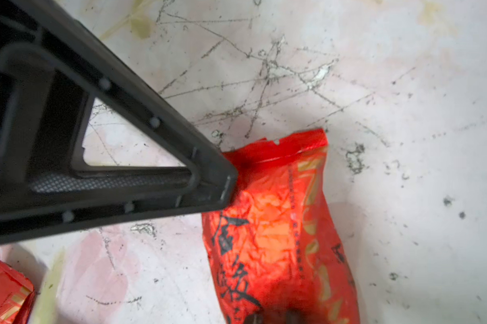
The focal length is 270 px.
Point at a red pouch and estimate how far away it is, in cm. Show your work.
Pixel: (271, 241)
Edges: (214, 284), (345, 259)
Size in the image = √((345 - 214)² + (284 - 259)²) = 133 px
Real size ≈ 5.1 cm
Depth = focal length × real size / size in the image = 270 × 5.1 / 133 = 10.4 cm
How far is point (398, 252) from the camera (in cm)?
10.9
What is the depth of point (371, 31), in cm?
13.1
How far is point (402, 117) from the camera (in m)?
0.118
